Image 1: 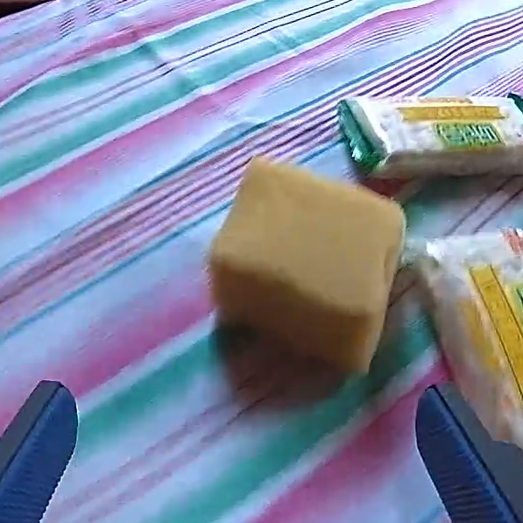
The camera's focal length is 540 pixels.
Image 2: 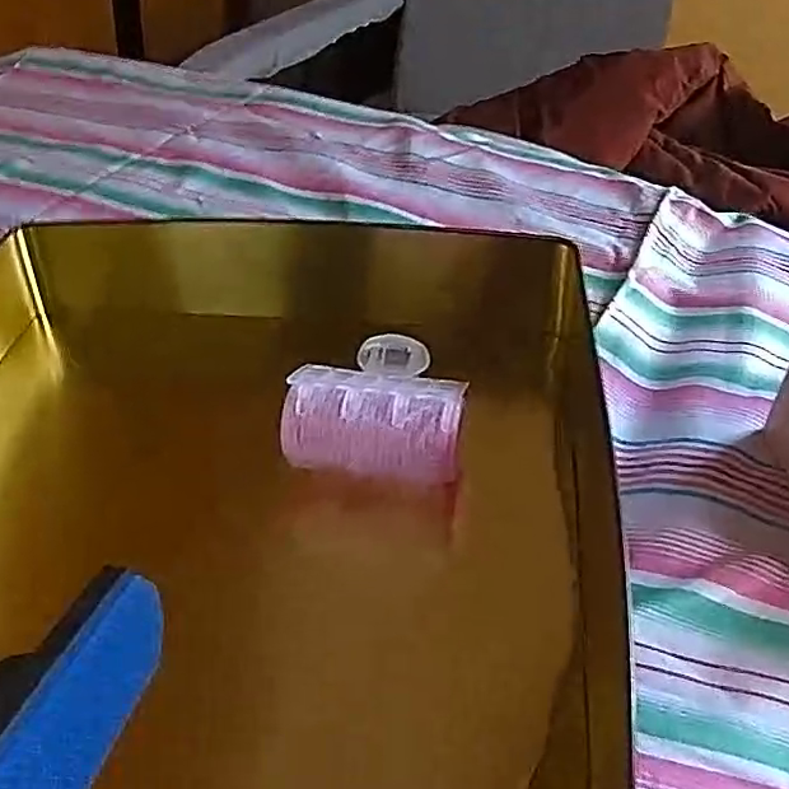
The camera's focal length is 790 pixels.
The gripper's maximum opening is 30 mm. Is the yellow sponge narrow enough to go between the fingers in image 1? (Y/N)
N.
